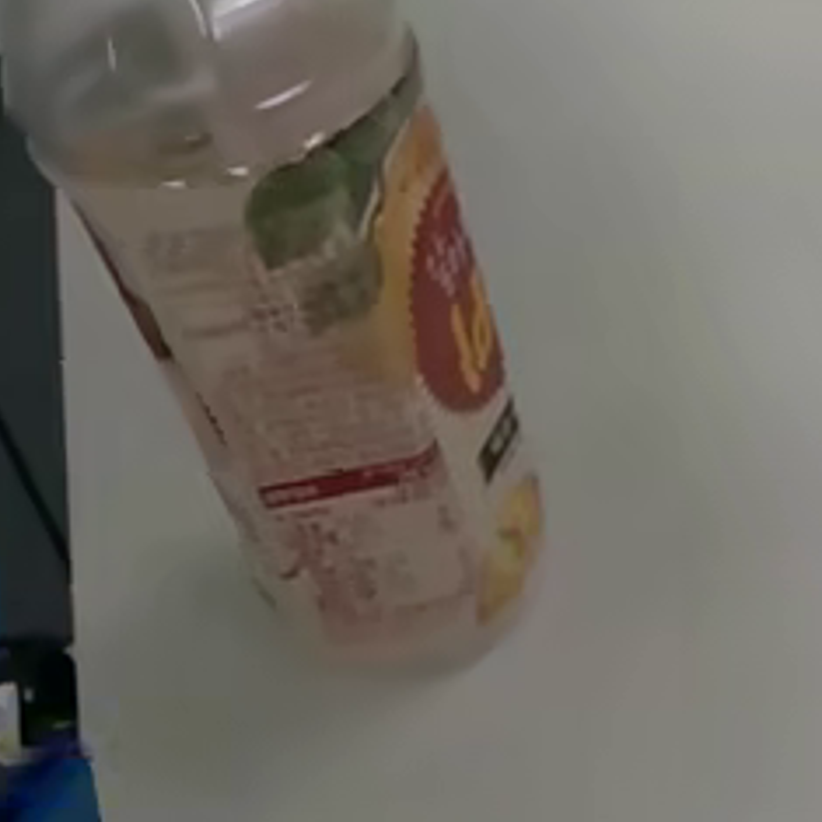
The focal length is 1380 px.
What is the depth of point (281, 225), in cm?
22.1
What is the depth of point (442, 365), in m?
0.27
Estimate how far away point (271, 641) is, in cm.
31.8
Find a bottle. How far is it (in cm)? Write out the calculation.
Location: (236, 99)
Edges: (84, 223), (415, 48)
Size in pixels = √((415 - 84)² + (223 - 48)²) = 374 px
Actual size ≈ 6.1 cm
Depth = focal length × actual size / size in pixels = 1380 × 6.1 / 374 = 22.5 cm
